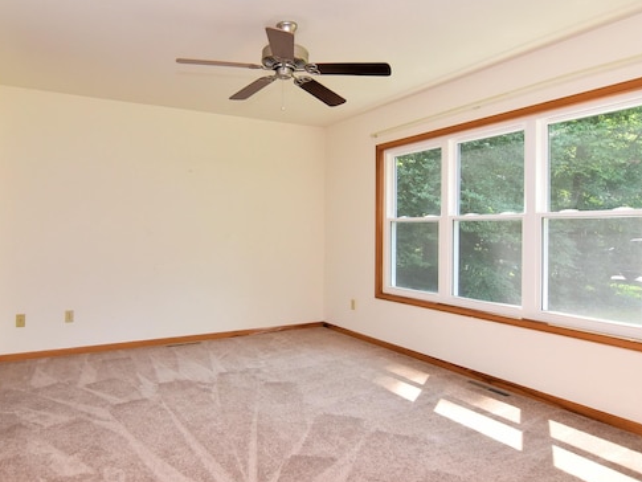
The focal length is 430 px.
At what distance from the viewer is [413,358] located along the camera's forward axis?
166 inches

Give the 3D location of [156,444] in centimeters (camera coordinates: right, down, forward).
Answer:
(-93, 114, 237)

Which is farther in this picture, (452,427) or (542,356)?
(542,356)

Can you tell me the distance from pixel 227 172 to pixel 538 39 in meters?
3.20

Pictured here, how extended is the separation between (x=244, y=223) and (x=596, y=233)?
3.37 m

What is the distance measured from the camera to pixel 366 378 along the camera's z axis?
3620 mm

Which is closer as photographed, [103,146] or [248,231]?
[103,146]

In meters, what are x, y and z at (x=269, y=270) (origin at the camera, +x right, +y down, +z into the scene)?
(-0.64, 0.36, 5.20)

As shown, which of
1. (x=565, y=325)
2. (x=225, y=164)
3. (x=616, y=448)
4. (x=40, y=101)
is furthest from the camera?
(x=225, y=164)

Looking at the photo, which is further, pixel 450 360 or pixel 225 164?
pixel 225 164

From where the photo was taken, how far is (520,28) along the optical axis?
9.57ft

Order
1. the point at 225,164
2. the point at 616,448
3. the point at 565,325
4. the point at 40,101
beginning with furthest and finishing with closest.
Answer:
the point at 225,164 > the point at 40,101 > the point at 565,325 > the point at 616,448

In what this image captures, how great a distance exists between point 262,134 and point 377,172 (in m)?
1.47

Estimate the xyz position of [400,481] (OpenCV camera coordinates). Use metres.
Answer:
(0.38, 1.16, 2.16)

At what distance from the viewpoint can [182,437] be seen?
2462mm

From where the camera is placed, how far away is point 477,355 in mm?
3722

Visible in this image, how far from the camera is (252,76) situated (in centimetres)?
354

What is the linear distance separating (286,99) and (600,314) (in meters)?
3.15

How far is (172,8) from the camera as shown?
8.04 ft

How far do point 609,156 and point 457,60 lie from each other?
1.26 m

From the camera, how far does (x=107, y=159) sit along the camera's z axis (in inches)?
164

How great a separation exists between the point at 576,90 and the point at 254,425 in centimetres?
309

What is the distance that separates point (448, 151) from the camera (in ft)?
13.2
